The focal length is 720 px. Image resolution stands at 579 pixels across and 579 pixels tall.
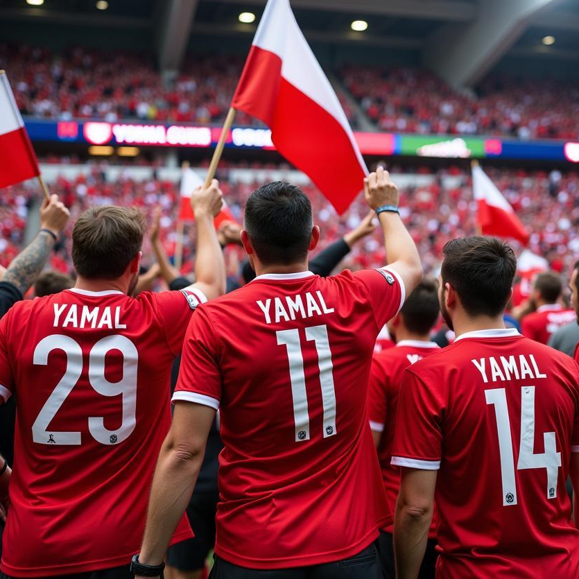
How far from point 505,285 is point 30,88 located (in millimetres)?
28790

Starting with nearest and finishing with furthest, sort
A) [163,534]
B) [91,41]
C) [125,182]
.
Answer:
[163,534], [125,182], [91,41]

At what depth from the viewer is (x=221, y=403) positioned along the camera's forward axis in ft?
7.35

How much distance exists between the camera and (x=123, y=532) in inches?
92.6

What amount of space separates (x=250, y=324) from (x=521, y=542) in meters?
1.06

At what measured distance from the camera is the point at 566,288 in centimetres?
1341

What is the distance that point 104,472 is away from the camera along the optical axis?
7.88 ft

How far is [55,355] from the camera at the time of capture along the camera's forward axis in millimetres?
2382

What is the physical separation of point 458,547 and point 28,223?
2170 cm

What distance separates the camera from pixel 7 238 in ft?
60.7

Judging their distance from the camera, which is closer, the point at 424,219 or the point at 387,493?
the point at 387,493

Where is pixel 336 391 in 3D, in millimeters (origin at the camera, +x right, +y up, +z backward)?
(148, -320, -2254)

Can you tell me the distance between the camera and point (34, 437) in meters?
2.39

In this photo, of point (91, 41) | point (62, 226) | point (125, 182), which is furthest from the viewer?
point (91, 41)

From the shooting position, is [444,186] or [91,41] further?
[91,41]

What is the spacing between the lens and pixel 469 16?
31101mm

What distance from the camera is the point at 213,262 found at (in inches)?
105

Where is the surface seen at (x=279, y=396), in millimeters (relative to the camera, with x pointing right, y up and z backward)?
(-32, -327, -2187)

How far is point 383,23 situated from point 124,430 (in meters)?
34.0

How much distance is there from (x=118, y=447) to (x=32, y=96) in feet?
91.6

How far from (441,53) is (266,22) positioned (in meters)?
32.9

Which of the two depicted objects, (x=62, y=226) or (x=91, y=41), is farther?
(x=91, y=41)

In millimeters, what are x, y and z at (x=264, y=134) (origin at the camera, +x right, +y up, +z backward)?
(-901, 5603, -26382)
